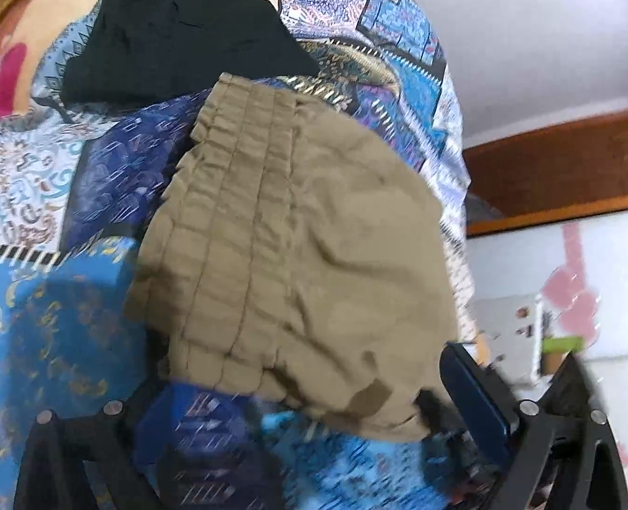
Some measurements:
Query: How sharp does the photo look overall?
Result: Somewhat soft and slightly blurry
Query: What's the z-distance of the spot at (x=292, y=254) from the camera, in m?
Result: approximately 0.126m
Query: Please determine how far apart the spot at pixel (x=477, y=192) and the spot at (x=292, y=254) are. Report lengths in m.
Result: approximately 2.293m
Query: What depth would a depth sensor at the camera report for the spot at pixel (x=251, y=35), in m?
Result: approximately 0.262m
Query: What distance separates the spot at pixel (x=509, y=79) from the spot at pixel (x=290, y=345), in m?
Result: approximately 2.129m
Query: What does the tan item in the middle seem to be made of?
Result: Woven fabric
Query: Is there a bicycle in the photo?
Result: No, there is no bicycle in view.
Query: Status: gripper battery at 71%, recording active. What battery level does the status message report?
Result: 71%
